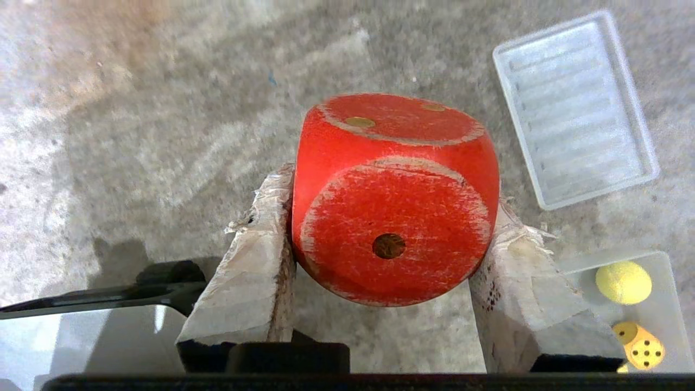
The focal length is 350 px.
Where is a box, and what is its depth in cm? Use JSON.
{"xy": [664, 304], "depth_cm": 48.1}
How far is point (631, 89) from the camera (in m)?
0.53
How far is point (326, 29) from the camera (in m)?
0.57
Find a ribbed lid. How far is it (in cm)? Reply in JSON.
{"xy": [576, 108], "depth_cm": 53.9}
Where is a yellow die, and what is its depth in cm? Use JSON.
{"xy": [640, 346], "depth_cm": 49.7}
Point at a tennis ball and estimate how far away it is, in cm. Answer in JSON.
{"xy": [624, 282], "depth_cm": 49.1}
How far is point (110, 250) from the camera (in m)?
0.62
